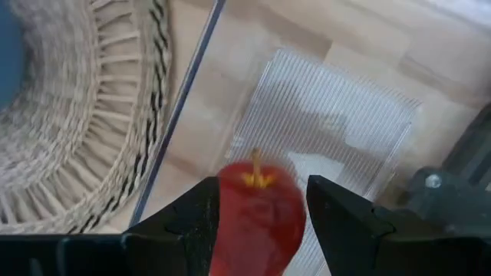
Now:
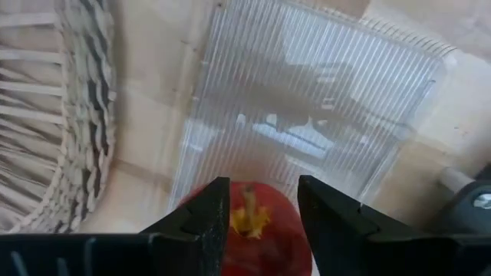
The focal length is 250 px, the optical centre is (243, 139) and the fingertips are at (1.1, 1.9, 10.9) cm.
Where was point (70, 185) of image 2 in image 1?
[125, 167]
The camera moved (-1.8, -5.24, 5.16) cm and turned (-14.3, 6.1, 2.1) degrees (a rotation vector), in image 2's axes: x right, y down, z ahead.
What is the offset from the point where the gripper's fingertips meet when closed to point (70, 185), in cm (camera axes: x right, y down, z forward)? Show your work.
In image 1: (125, 167)
Lens distortion: small
Without the rotation = (125, 167) rotated by (14.3, -6.1, -2.1) degrees = (90, 109)
Parallax in y = 109 - 185 = -76 px
Pixels from centre = 109 - 139 = -30 px
Depth = (focal length · move down - pixels from centre · move ahead) / parallax = (250 · (-5.24) - (-30) · 5.16) / (-76) = (-1310 - (-154.8)) / (-76) = -1155.2 / (-76) = 15.2 cm
Right of the camera = (x - centre x) · depth / focal length = (70 - 243) · 15.2 / 250 = -10.5 cm
Down from the camera = (y - centre y) · depth / focal length = (185 - 139) · 15.2 / 250 = 2.8 cm
From the fingertips = (right, down, depth) - fingertips = (-10.5, 2.8, 15.2) - (1.1, 1.9, 10.9) = (-11.6, 0.9, 4.3) cm
Is that point where the fingertips would close? no
